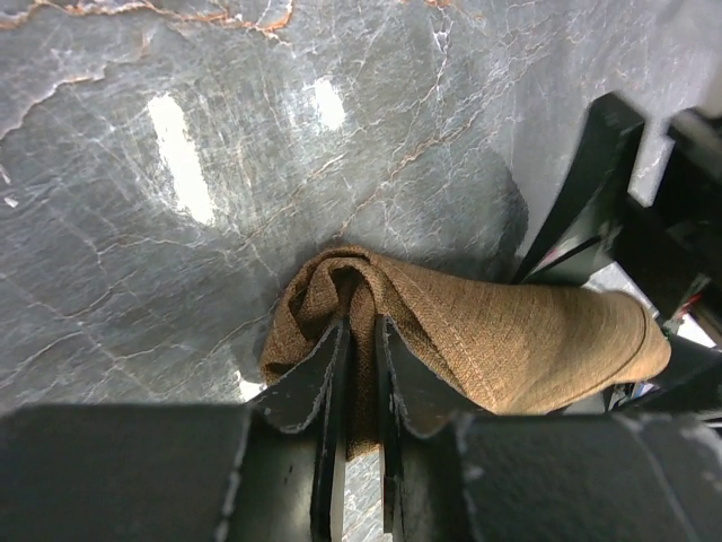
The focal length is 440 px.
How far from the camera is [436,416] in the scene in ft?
0.23

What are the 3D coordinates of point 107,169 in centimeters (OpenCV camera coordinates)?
(-5.8, -2.3, 9.7)

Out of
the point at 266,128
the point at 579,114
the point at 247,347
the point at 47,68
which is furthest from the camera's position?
the point at 579,114

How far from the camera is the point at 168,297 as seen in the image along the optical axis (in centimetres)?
11.6

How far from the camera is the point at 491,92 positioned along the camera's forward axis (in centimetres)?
17.4

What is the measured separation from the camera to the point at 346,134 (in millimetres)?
136

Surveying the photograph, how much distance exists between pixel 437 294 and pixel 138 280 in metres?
0.09

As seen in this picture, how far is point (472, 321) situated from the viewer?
15.6 cm

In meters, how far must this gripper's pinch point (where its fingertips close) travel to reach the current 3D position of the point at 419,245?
0.05

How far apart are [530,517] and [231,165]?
0.353 ft

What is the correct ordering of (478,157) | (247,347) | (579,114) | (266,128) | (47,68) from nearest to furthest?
(47,68)
(266,128)
(247,347)
(478,157)
(579,114)

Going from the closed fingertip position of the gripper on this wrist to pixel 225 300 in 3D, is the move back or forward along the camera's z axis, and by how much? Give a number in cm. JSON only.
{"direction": "back", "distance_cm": 2.1}

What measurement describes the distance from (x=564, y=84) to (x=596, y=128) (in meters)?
0.06

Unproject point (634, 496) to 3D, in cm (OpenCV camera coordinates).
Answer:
(1.8, 1.5, 3.0)

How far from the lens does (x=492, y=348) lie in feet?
0.52

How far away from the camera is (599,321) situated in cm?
20.8

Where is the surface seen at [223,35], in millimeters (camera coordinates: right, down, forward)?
(-34, -56, 103)

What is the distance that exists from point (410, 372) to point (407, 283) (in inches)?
2.08

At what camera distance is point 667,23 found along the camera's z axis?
260 millimetres

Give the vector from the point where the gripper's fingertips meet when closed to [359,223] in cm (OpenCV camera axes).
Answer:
(-0.1, -3.6, 0.3)

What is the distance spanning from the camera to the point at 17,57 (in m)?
0.08

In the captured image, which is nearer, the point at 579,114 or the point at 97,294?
the point at 97,294

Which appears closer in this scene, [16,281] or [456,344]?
[16,281]

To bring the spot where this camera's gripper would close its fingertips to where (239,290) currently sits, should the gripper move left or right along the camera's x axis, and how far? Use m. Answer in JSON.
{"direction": "left", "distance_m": 0.036}

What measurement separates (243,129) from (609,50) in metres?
0.21

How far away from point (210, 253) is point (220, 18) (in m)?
0.06

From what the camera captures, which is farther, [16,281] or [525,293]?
[525,293]
